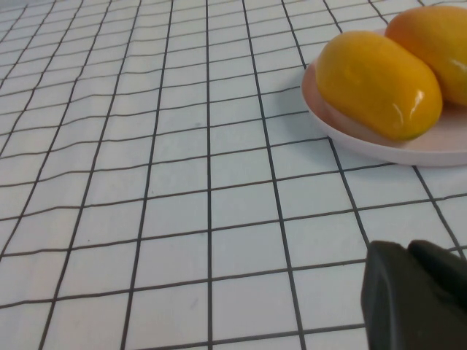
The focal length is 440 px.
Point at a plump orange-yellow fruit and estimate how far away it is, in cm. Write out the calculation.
Position in the image: (368, 76)
Endpoints: (322, 51), (437, 118)
Apparent span = sqrt((437 - 322)^2 + (118 - 51)^2) = 133 px
Actual span ≈ 9.9 cm
Depth = focal length * actual span / apparent span = 440 * 9.9 / 133 = 32.8 cm
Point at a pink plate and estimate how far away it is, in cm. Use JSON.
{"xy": [441, 147], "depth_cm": 31.0}
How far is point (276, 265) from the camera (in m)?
0.26
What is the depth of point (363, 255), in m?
0.26
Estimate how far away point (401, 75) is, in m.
0.29
